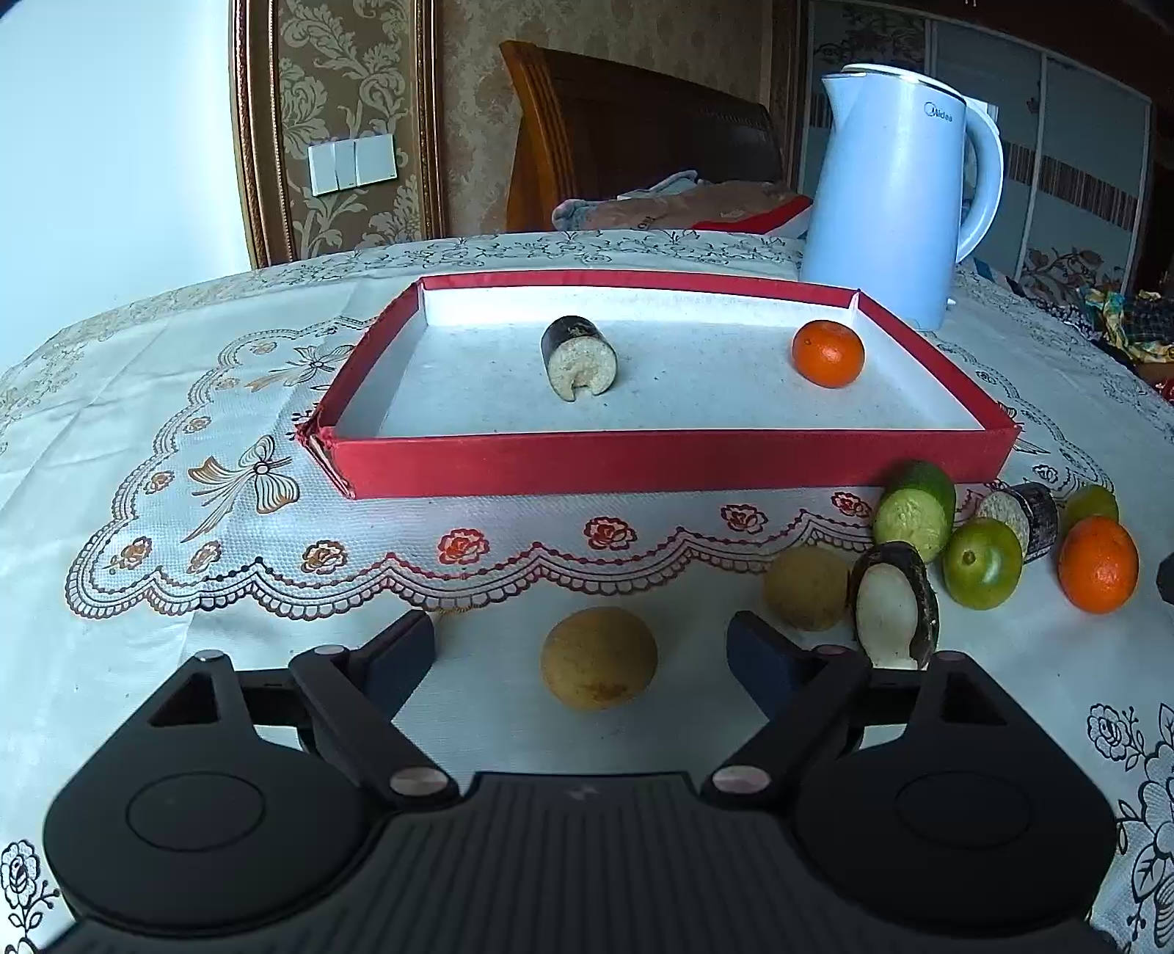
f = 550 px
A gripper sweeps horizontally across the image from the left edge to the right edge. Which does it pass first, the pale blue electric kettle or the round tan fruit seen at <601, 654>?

the round tan fruit

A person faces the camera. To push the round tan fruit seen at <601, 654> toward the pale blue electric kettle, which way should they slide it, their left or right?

left

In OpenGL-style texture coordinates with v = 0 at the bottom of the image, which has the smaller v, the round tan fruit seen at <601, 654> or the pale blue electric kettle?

the round tan fruit

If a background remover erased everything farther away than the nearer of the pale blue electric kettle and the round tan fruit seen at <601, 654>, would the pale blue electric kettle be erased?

yes

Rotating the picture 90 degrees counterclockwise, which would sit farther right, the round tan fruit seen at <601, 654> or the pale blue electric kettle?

the round tan fruit

